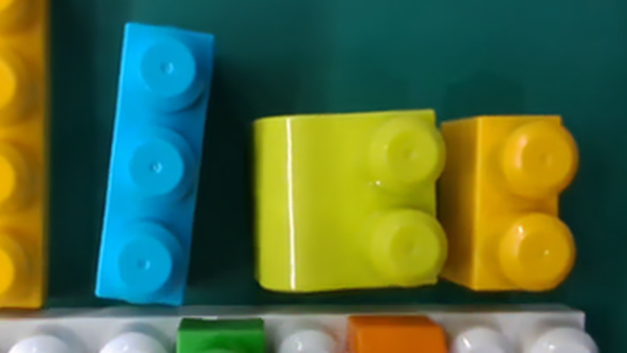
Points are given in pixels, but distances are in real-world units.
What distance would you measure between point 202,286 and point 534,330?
132 millimetres

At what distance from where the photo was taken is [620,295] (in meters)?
0.359

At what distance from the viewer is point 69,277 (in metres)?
0.310

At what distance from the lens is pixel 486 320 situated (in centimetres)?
32.0

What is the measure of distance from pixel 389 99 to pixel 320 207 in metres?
0.068

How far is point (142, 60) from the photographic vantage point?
26.0 centimetres

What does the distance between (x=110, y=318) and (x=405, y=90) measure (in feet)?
0.495

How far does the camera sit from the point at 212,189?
1.056 feet

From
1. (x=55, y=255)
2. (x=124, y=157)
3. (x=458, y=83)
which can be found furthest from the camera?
(x=458, y=83)

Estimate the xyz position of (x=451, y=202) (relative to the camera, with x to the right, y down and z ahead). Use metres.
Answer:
(0.054, 0.010, 0.323)

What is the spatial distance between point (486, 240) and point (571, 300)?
0.079 meters

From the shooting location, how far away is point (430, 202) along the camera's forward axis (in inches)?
11.63

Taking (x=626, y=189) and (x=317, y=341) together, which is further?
(x=626, y=189)

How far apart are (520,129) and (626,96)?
89mm

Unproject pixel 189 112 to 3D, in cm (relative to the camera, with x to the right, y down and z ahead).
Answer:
(-4.3, -2.3, 27.7)

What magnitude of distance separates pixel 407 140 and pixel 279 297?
92 mm

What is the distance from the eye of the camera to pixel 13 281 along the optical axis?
0.270m

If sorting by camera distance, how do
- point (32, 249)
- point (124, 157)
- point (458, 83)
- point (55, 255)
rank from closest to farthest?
point (124, 157), point (32, 249), point (55, 255), point (458, 83)

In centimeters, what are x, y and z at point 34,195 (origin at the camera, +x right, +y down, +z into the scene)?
(-10.3, 0.6, 28.7)

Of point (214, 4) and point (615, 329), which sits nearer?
point (214, 4)

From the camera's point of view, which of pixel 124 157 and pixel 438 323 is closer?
pixel 124 157

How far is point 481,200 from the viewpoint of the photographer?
0.985 feet

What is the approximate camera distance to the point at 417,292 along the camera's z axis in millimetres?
340
